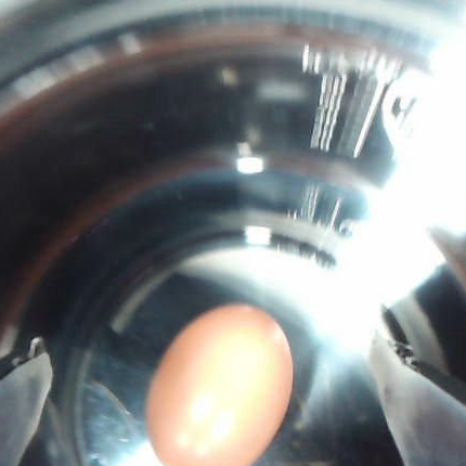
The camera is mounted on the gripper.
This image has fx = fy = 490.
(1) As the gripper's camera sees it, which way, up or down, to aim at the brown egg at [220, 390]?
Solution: down
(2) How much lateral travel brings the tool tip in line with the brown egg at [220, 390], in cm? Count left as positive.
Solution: -0.2
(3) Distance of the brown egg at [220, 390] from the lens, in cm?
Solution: 13.8
